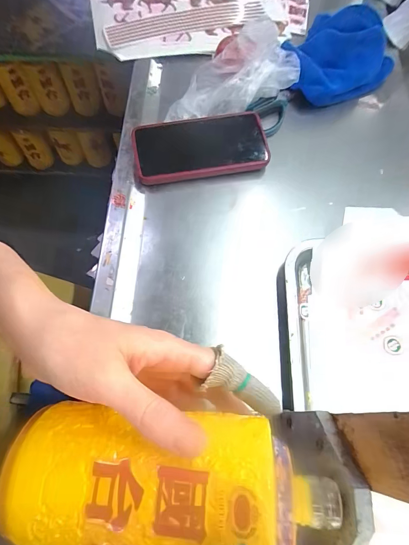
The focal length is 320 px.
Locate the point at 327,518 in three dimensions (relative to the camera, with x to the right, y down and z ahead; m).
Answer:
(0.068, 0.139, 0.172)

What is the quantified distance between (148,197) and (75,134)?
81.9 centimetres

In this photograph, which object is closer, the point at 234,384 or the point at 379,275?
the point at 234,384

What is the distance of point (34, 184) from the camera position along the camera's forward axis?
3.978ft

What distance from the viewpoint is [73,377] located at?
155 millimetres

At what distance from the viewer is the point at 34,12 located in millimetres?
908

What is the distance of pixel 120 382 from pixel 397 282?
0.324m

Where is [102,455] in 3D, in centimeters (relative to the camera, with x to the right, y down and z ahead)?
(-5.6, 10.2, 16.5)

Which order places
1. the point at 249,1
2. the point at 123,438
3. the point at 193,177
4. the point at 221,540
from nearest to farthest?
the point at 221,540 → the point at 123,438 → the point at 193,177 → the point at 249,1

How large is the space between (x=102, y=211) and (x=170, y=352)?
1.216 m

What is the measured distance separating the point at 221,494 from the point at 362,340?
246 mm

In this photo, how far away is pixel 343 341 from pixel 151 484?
253 mm

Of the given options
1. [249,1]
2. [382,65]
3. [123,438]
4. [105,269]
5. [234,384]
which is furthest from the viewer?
[249,1]

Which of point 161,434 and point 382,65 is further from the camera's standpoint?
point 382,65

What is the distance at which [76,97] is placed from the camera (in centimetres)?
94.0

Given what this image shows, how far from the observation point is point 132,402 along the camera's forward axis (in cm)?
15.3

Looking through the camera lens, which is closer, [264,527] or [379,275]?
[264,527]

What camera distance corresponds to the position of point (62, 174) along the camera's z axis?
1.187 metres

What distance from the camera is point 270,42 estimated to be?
17.77 inches

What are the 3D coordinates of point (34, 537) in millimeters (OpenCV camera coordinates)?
(-92, 144, 156)

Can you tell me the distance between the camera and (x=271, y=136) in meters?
0.465

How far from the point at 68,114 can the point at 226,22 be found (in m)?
0.651

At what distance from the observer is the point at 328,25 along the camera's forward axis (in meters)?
0.518
